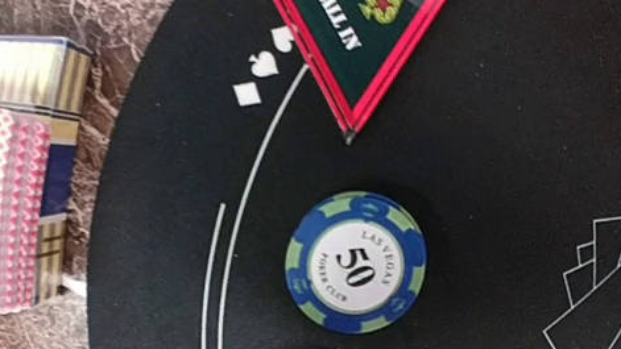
Q1. Is the blue disc @ (356, 252)'s width under 0.05 meters? Return a boolean.
A1. true

Q2. Roughly how far is the red-edged triangular marker @ (359, 12) from the blue disc @ (356, 252) in the actual scene (metres)?
A2. 0.073 meters

